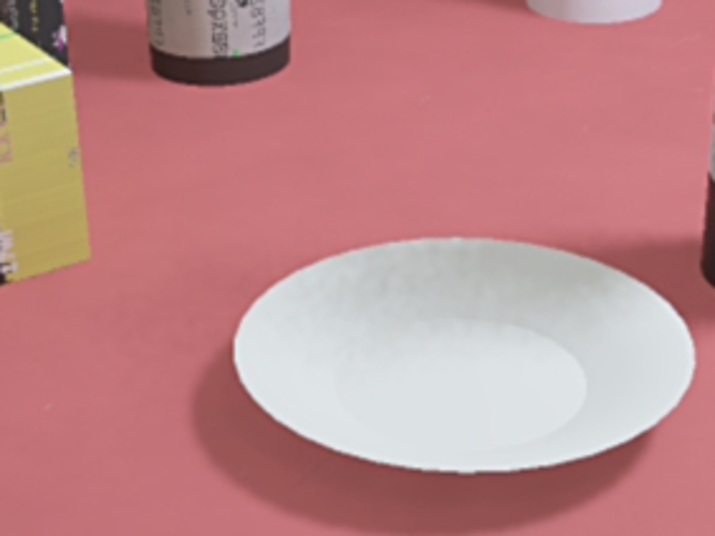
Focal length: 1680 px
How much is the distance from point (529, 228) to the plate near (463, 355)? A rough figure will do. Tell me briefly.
Looks like 11 cm.
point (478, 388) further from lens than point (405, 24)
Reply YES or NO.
NO.
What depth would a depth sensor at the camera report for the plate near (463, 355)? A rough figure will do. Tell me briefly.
57 cm or so.
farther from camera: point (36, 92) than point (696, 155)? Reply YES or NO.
NO.
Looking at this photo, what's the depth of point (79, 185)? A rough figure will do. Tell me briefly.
The depth is 62 cm.
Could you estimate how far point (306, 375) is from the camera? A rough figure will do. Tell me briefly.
55 cm from the camera.
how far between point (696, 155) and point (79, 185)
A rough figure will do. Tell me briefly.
approx 26 cm
